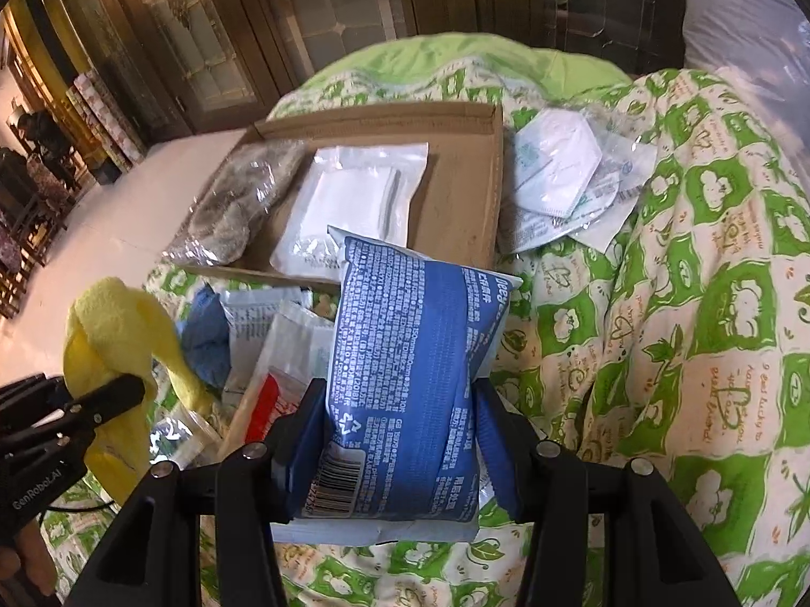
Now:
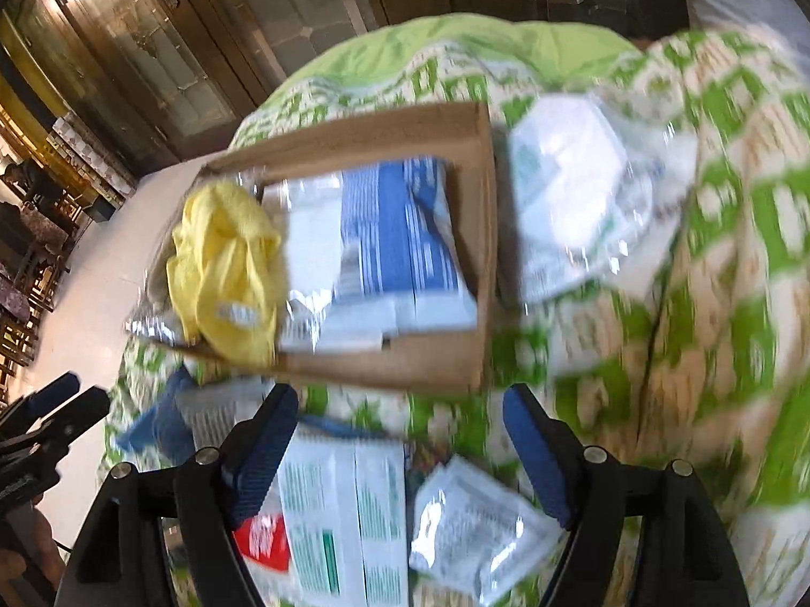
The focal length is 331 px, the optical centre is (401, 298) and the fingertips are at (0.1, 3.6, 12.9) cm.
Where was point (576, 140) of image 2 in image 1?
[566, 141]
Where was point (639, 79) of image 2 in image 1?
[622, 102]
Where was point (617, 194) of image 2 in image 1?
[591, 179]
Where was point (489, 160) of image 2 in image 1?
[499, 150]
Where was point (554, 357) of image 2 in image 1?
[536, 293]
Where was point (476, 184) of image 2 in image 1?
[487, 166]
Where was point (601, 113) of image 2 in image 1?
[587, 124]
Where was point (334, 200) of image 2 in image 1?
[370, 167]
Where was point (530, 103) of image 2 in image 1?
[535, 113]
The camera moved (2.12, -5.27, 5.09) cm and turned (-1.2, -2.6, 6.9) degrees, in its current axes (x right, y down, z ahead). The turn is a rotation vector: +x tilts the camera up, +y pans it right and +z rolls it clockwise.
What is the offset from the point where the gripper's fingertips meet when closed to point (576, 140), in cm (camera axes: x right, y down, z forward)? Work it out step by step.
Match in image 1: (566, 141)
Lens distortion: too large to triangulate
Estimated depth ≈ 16.9 cm
Right of the camera ≈ 11.0 cm
Down from the camera ≈ -10.0 cm
From the fingertips = (right, down, depth) - fingertips = (11.0, -10.0, 16.9) - (0.1, 3.6, 12.9) = (10.9, -13.6, 4.0) cm
Is that point where the fingertips would close? no
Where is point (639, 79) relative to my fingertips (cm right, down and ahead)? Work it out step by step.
Match in image 1: (622, 102)
Lens distortion: too large to triangulate
Estimated depth ≈ 14.1 cm
Right of the camera ≈ 16.1 cm
Down from the camera ≈ -14.8 cm
From the fingertips = (right, down, depth) - fingertips = (16.1, -14.8, 14.1) - (0.1, 3.6, 12.9) = (16.0, -18.4, 1.2) cm
Is that point where the fingertips would close? no
